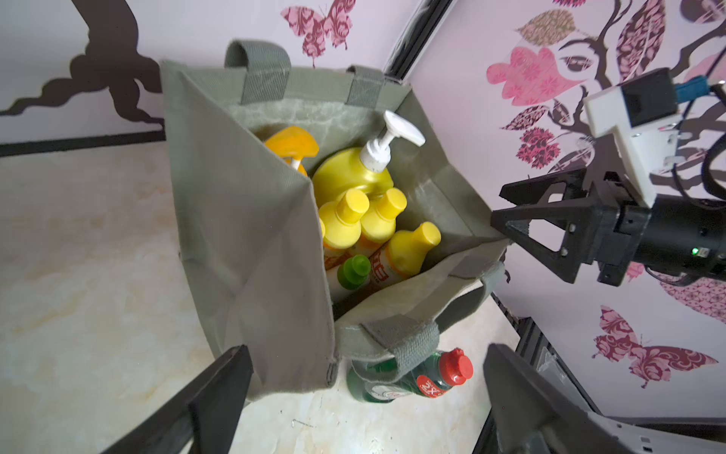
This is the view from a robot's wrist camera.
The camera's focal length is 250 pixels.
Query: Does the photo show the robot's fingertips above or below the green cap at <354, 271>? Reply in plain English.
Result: In the photo, the robot's fingertips are below the green cap at <354, 271>.
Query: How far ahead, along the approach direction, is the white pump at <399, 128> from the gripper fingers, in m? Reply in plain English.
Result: Along the gripper's pointing direction, the white pump at <399, 128> lies ahead of the fingertips by 0.230 metres.
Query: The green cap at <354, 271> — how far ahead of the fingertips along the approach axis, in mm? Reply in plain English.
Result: Projected onto the approach axis, the distance from the fingertips to the green cap at <354, 271> comes to 161 millimetres.
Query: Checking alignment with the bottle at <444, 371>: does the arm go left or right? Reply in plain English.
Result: The lateral correction needed for the bottle at <444, 371> is to the right.
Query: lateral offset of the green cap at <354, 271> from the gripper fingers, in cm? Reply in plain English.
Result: Lining my fingers up with the green cap at <354, 271> takes a sideways move of 1.3 centimetres to the left.
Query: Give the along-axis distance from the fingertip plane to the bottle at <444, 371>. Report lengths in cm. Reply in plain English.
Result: Only counting the approach direction, the bottle at <444, 371> is forward of the fingertip plane by 11.0 centimetres.
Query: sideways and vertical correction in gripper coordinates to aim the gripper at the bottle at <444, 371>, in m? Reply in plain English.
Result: In the end effector's frame, pointing the fingers straight at the bottle at <444, 371> calls for a shift of 0.084 metres to the right and 0.171 metres down.
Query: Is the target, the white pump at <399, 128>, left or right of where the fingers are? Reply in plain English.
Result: The lateral correction needed for the white pump at <399, 128> is to the right.
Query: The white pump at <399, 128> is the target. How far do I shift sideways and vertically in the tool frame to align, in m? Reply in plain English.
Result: Aligning the claw with the white pump at <399, 128> in the tool frame takes 0.037 metres to the right and 0.044 metres up.
